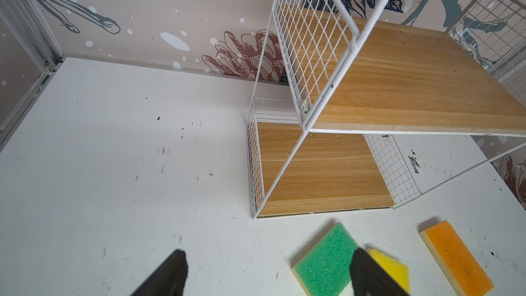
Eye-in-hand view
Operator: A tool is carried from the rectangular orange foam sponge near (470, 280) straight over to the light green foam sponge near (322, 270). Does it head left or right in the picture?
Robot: Left.
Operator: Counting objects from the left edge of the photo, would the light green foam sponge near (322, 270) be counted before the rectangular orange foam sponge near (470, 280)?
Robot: Yes.
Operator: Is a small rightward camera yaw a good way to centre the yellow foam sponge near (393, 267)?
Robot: Yes.
